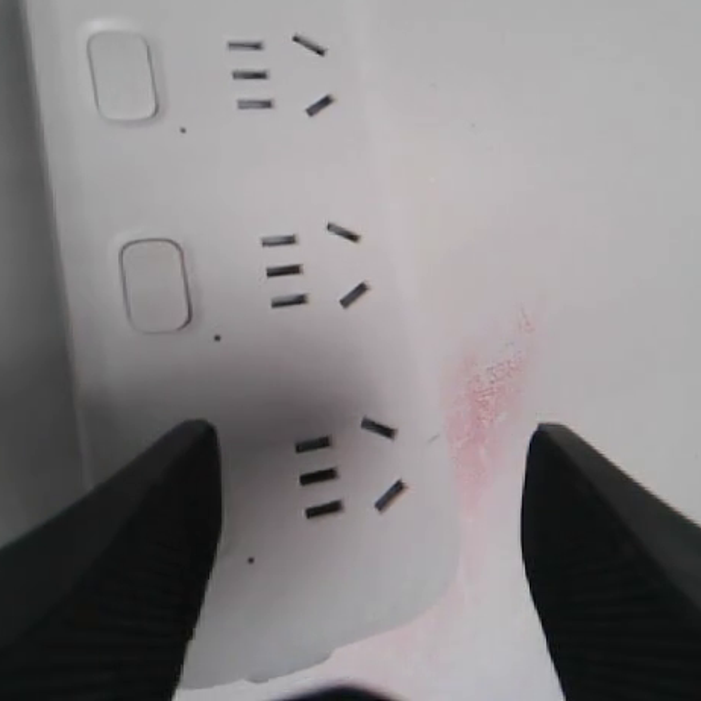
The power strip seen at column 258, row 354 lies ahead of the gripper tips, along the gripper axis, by 4 cm.
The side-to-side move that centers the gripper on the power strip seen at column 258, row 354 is 2 cm to the left.
